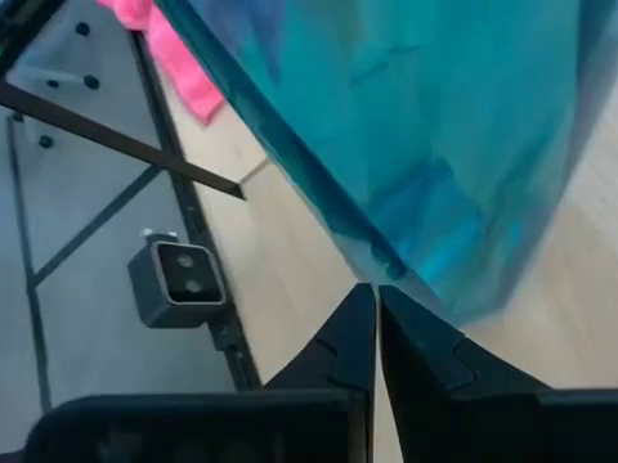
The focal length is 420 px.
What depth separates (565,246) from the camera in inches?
5.91

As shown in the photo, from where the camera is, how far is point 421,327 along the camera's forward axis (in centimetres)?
7.9

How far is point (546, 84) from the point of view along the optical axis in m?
0.16

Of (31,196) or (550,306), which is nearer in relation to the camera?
(550,306)

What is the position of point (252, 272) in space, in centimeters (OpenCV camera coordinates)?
(-3.5, 2.6, 27.4)

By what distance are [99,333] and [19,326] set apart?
23.73 inches

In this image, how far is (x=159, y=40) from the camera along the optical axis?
351 mm

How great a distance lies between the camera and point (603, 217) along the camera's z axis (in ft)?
0.47

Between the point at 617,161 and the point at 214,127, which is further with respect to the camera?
the point at 214,127

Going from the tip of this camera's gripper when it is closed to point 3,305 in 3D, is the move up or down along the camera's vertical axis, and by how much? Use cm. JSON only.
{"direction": "down", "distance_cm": 33.2}

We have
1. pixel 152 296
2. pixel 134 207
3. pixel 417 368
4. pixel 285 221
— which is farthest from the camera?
pixel 134 207

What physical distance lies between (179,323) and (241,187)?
98mm

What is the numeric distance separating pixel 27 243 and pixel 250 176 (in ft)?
7.28

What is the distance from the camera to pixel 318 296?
24.6cm

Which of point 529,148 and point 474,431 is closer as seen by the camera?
point 474,431

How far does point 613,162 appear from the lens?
144 millimetres

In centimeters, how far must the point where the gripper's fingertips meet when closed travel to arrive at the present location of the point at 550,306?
8.3

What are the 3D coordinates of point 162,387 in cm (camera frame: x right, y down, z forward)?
(-47.9, 51.7, 142.6)

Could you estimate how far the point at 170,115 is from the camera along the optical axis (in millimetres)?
359

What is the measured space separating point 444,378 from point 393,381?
0.100ft

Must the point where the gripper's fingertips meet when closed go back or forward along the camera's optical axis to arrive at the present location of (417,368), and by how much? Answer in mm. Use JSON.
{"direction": "back", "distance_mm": 35}

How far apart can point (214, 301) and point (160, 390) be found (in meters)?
1.33

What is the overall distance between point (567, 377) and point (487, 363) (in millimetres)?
108

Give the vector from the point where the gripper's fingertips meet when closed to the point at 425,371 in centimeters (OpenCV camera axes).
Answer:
(-0.1, 0.5, -3.9)

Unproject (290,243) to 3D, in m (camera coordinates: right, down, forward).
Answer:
(-0.011, 0.008, 0.263)

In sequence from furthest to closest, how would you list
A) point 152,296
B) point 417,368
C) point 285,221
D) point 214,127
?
point 214,127 → point 285,221 → point 152,296 → point 417,368

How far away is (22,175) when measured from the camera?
7.441 ft
